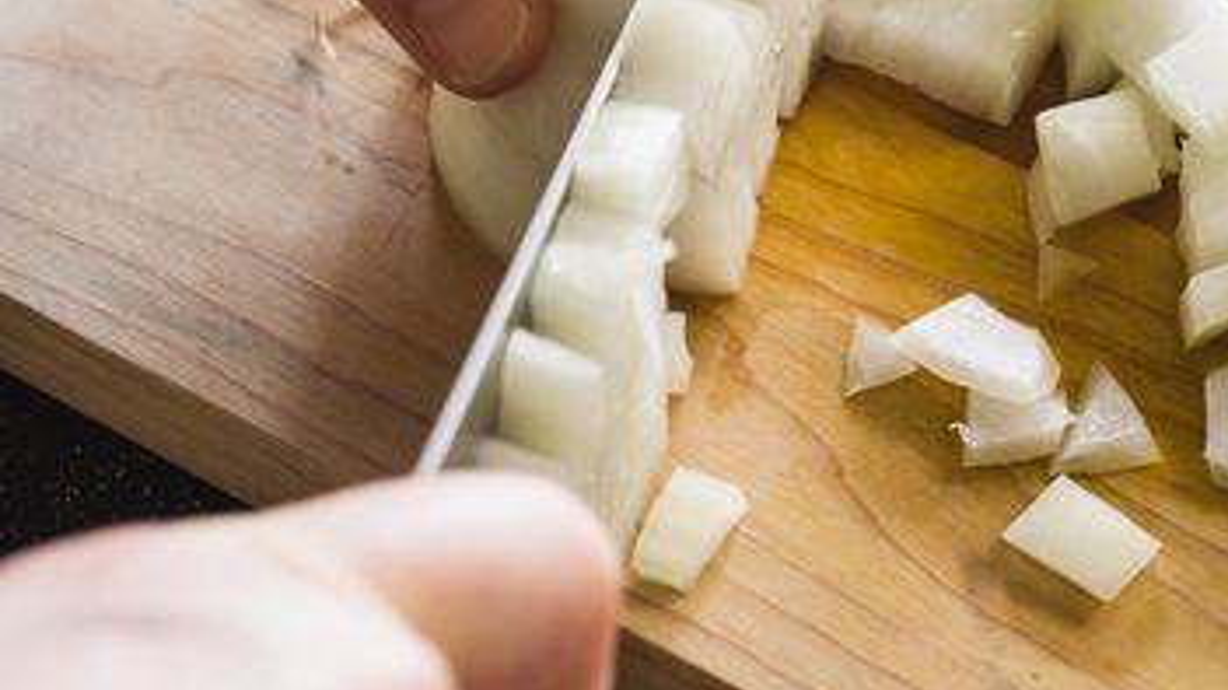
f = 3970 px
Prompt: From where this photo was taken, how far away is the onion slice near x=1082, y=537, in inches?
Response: 23.2 inches

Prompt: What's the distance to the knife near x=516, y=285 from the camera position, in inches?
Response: 22.1 inches

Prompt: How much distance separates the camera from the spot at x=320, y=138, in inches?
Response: 25.2 inches

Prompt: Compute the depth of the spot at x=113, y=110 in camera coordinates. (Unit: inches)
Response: 25.3 inches

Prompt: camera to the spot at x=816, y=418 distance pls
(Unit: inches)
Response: 23.9 inches

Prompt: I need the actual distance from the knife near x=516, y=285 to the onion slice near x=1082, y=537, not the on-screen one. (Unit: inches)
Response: 3.7 inches

